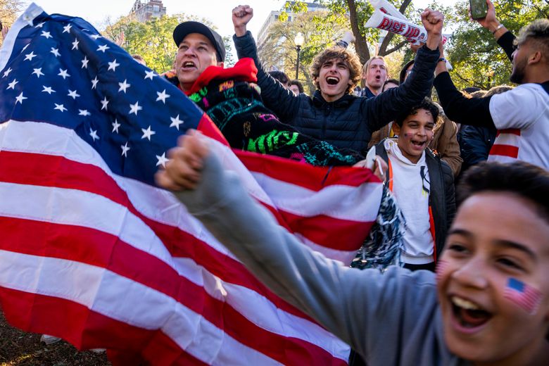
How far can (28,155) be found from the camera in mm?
2520

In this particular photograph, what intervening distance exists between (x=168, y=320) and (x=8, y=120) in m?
1.46

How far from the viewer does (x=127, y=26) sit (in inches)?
1849

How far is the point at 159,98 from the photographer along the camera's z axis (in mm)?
2639

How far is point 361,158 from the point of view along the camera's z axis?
2.68 m

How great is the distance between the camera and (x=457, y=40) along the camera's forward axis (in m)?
23.5

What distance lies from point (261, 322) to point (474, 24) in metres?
25.0

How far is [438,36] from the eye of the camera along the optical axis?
3.27m

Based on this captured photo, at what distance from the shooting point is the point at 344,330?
1.32m

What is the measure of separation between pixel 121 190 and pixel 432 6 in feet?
79.9

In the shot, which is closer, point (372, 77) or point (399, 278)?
point (399, 278)

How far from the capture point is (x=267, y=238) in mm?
1159

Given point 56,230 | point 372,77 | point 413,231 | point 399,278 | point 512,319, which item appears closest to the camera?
point 512,319

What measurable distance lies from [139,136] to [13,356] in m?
2.30

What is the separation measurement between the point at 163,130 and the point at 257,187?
24.3 inches

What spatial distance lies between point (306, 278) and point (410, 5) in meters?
22.5

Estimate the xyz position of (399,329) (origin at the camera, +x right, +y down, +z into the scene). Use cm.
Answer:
(35, 41, 132)

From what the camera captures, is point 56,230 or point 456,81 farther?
point 456,81

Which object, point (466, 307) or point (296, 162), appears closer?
point (466, 307)

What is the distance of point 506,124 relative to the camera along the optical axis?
2803 mm

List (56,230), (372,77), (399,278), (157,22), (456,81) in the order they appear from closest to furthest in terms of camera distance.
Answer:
(399,278) < (56,230) < (372,77) < (456,81) < (157,22)

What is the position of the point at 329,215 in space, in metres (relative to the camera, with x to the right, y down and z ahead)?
(0.29, 0.17, 2.52)

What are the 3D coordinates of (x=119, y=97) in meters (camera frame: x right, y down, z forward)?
(-0.89, -0.49, 2.68)
